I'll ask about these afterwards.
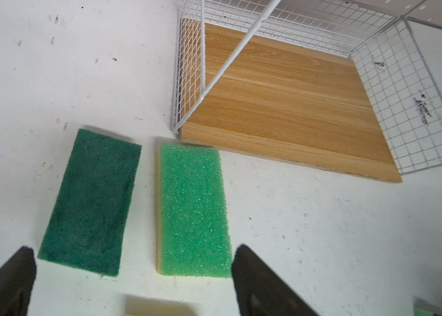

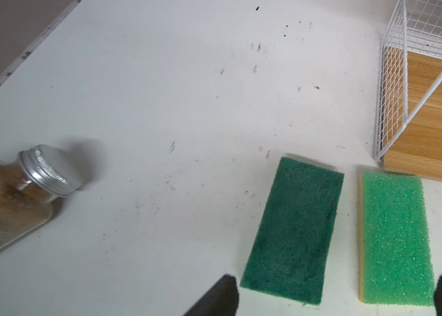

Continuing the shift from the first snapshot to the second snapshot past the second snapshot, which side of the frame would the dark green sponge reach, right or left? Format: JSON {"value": "right"}
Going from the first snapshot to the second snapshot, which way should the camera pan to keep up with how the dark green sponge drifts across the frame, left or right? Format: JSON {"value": "right"}
